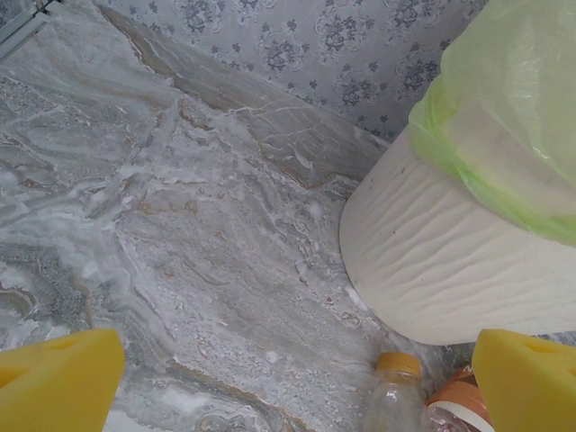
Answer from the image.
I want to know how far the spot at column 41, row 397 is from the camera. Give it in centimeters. 6.6 centimeters
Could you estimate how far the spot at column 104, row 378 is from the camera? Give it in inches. 3.4 inches
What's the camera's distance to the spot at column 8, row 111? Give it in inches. 13.4 inches
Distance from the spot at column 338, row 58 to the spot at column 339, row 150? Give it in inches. 4.7 inches
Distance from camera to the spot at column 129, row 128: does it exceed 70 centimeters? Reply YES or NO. NO
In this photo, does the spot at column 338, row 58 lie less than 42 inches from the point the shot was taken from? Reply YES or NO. YES
